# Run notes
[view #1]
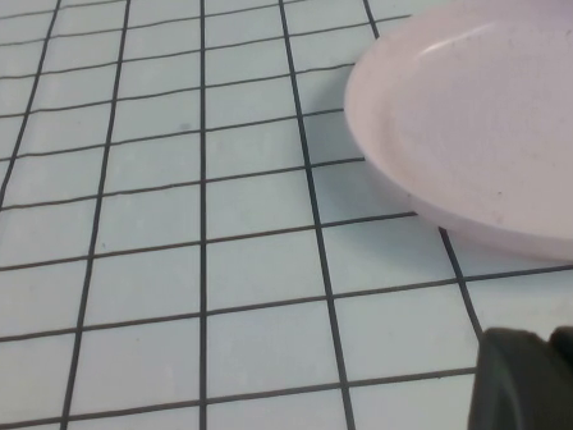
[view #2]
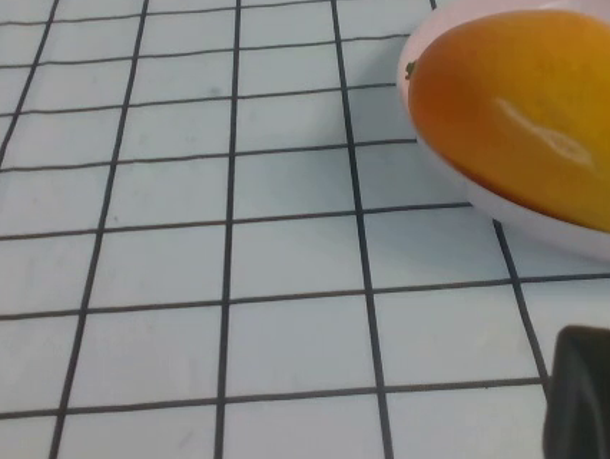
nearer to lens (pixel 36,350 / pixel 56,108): pixel 36,350
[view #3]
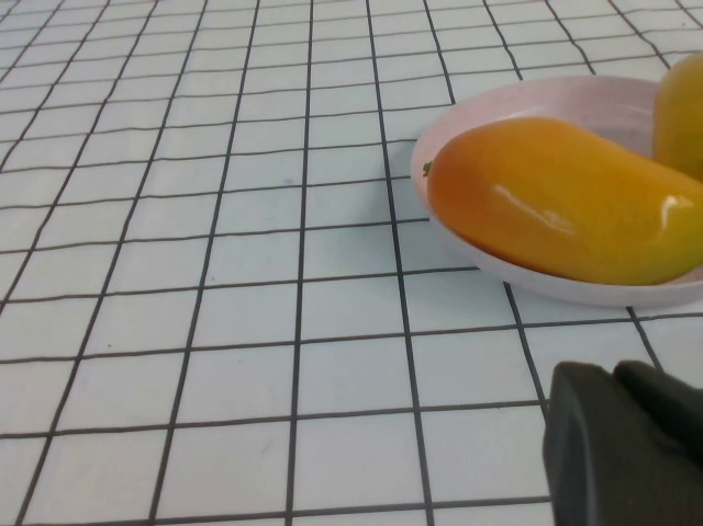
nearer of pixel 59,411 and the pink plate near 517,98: pixel 59,411
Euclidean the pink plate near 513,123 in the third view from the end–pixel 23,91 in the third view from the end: 254 millimetres
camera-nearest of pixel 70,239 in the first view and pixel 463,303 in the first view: pixel 463,303 in the first view
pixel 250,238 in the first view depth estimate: 312 millimetres
